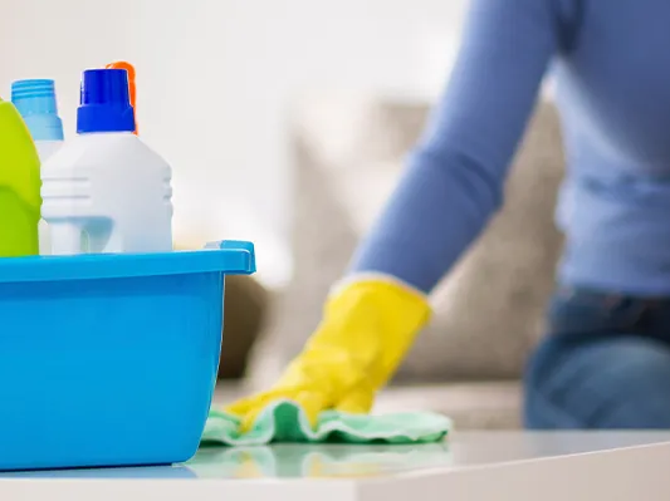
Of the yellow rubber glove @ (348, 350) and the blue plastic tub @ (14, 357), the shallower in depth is the blue plastic tub.
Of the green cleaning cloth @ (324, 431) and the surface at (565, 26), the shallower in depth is the green cleaning cloth @ (324, 431).
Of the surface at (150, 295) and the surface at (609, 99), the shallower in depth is the surface at (150, 295).
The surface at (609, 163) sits 2.9 m from the camera.
